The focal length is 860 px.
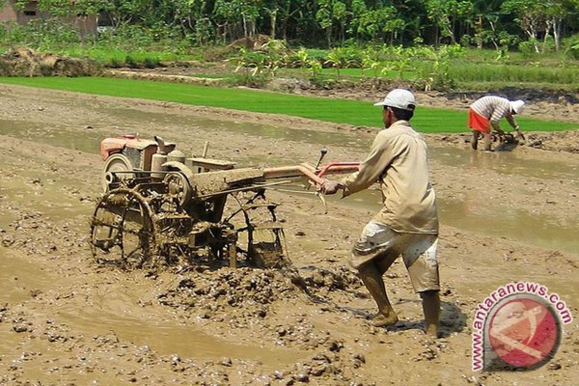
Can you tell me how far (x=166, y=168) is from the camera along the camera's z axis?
22.9ft

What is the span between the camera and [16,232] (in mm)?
8469

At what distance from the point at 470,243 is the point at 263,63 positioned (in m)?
23.7

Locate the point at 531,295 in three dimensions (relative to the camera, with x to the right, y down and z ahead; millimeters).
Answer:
(1654, 698, 5906)

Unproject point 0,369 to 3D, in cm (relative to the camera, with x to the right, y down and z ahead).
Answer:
(-171, 104, 511)

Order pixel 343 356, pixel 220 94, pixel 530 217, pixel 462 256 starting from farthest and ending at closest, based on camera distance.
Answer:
pixel 220 94
pixel 530 217
pixel 462 256
pixel 343 356

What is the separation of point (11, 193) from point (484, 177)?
687cm

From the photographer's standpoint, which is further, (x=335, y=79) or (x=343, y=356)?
(x=335, y=79)

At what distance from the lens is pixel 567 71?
95.2 ft

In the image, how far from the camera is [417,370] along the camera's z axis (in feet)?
17.5

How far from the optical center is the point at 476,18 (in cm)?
4766

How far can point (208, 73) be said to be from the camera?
3422 centimetres

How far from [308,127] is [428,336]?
43.7ft

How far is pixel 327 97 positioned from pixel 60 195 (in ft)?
55.2

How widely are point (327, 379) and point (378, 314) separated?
1.07 meters

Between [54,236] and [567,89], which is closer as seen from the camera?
[54,236]

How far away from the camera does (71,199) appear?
10258 mm

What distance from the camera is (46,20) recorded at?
137 feet

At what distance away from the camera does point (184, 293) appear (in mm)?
6379

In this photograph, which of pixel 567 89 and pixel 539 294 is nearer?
pixel 539 294

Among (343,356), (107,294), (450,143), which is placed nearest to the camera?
(343,356)

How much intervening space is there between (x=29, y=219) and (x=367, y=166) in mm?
4644

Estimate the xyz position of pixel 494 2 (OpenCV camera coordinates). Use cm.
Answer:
(1179, -1094, 4962)
